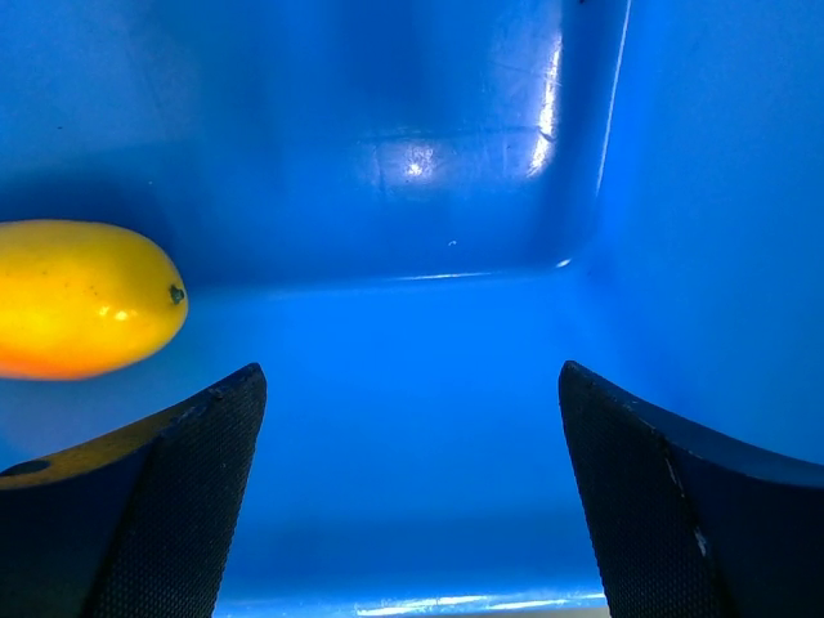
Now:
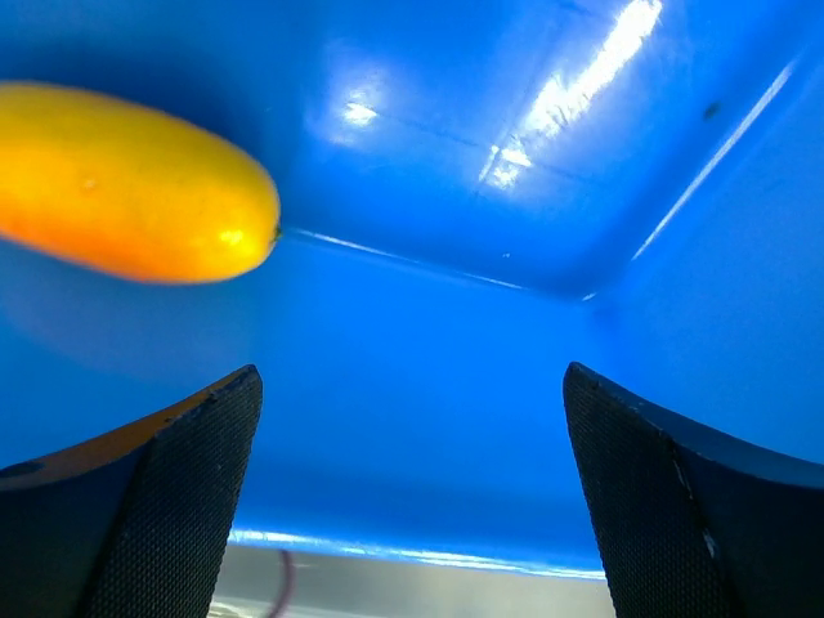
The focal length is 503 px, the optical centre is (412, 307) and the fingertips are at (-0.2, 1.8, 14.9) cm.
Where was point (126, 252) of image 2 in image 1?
[27, 355]
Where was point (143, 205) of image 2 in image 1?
[20, 303]
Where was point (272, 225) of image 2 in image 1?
[162, 288]
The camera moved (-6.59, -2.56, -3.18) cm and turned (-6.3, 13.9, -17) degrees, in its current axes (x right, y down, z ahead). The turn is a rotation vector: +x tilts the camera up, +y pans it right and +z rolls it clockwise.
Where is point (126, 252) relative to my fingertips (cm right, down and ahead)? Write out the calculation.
In image 1: (27, 355)
Lens distortion: small
Without the rotation = (27, 355) rotated by (6.3, -13.9, 17) degrees = (-207, 137)
Shift in x = -207 - 126 = -333 px
Pixels from centre = -207 - 412 = -619 px
Depth = (focal length · move right - pixels from centre · move ahead) / shift = (503 · (-6.59) - (-619) · (-3.18)) / (-333) = (-3314.77 - 1968.42) / (-333) = -5283.19 / (-333) = 15.9 cm
Right of the camera = (x - centre x) · depth / focal length = (126 - 412) · 15.9 / 503 = -9.0 cm
Down from the camera = (y - centre y) · depth / focal length = (252 - 307) · 15.9 / 503 = -1.7 cm
Offset = (right, down, depth) - fingertips = (-9.0, -1.7, 15.9) - (-0.2, 1.8, 14.9) = (-8.8, -3.5, 1.0) cm
Between the fingers? no
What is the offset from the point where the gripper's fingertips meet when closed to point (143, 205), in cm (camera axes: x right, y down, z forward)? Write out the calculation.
In image 1: (20, 303)
Lens distortion: small
Without the rotation = (20, 303) rotated by (6.3, -13.9, 17) degrees = (-204, 68)
Shift in x = -204 - 143 = -347 px
Pixels from centre = -204 - 412 = -616 px
Depth = (focal length · move right - pixels from centre · move ahead) / shift = (503 · (-6.59) - (-616) · (-3.18)) / (-347) = (-3314.77 - 1958.88) / (-347) = -5273.65 / (-347) = 15.2 cm
Right of the camera = (x - centre x) · depth / focal length = (143 - 412) · 15.2 / 503 = -8.1 cm
Down from the camera = (y - centre y) · depth / focal length = (205 - 307) · 15.2 / 503 = -3.1 cm
Offset = (right, down, depth) - fingertips = (-8.1, -3.1, 15.2) - (-0.2, 1.8, 14.9) = (-7.9, -4.9, 0.3) cm
Between the fingers? no
